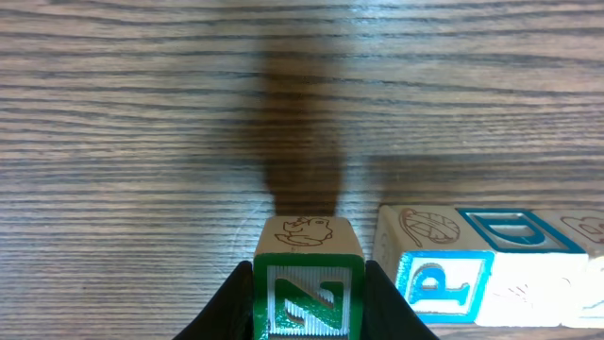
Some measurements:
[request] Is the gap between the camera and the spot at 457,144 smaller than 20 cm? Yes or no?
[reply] Yes.
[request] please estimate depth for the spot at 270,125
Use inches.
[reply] About 4.3 in.
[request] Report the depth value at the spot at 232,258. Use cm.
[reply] About 13.0 cm.
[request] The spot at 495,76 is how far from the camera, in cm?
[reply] About 10.3 cm.
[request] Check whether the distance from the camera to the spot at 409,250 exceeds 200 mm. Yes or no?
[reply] No.
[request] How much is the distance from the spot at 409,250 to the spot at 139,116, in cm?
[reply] About 10.1 cm.
